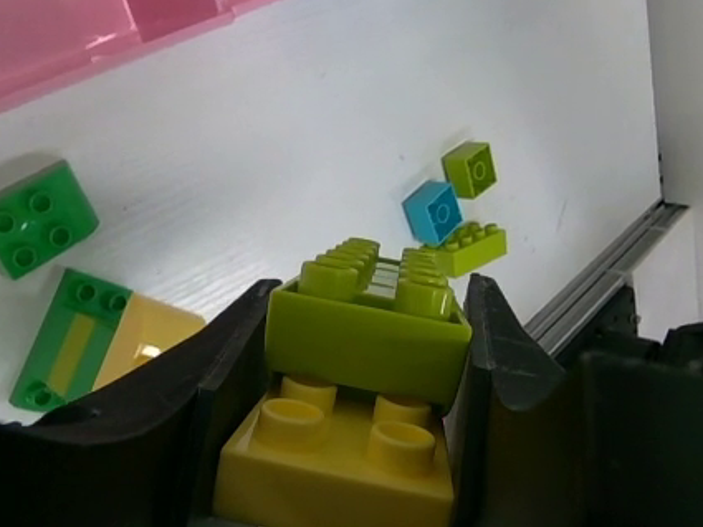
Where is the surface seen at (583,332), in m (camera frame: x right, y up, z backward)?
(0.229, -0.068, -0.643)

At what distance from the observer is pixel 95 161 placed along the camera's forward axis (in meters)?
0.30

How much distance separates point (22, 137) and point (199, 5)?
0.311ft

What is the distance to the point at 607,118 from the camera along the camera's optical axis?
2.110ft

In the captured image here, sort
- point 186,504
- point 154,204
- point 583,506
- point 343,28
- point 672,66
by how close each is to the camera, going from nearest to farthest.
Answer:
point 583,506 < point 186,504 < point 154,204 < point 343,28 < point 672,66

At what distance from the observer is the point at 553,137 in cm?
57.3

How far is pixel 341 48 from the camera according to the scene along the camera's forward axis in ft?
1.27

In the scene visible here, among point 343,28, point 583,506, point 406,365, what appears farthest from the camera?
point 343,28

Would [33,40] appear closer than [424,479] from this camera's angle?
No

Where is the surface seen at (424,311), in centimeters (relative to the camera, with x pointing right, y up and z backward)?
(1.3, -0.8, -11.6)

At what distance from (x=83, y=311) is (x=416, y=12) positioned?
0.29m

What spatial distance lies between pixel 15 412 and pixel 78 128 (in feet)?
0.42

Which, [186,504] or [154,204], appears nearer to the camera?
[186,504]

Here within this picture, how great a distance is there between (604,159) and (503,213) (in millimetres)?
186

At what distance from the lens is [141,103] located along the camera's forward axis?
0.31 m

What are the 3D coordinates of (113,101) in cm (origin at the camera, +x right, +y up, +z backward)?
(-11.0, 7.5, -29.8)

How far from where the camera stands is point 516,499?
5.5 centimetres

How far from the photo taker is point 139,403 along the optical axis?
8.1cm

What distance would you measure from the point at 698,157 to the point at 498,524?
0.84 meters

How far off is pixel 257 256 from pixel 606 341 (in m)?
0.43

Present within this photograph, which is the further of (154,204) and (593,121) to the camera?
(593,121)

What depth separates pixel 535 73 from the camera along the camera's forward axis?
54.1cm

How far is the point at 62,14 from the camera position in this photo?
27.4cm
